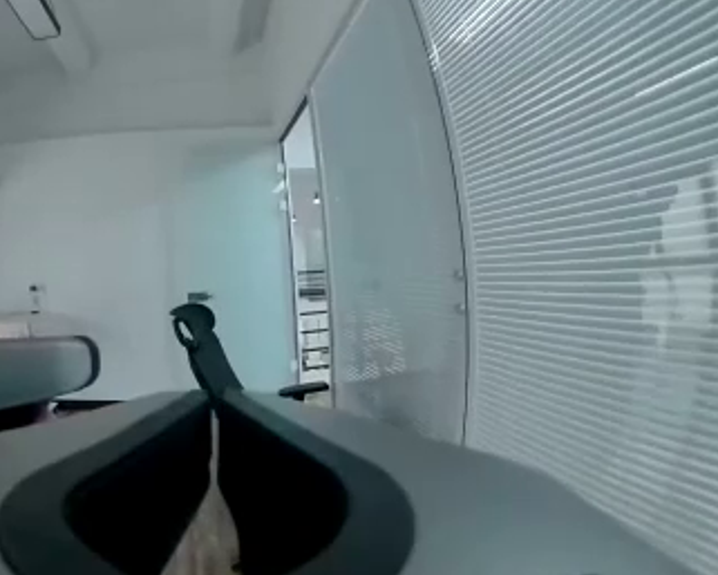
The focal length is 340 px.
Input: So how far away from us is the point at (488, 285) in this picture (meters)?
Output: I'd say 0.99 meters.
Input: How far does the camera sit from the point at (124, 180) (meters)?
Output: 2.29 meters or so.
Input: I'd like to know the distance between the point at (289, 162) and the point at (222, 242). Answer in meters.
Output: 1.00 meters
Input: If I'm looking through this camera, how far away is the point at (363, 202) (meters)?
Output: The camera is 1.59 meters from the point at (363, 202).
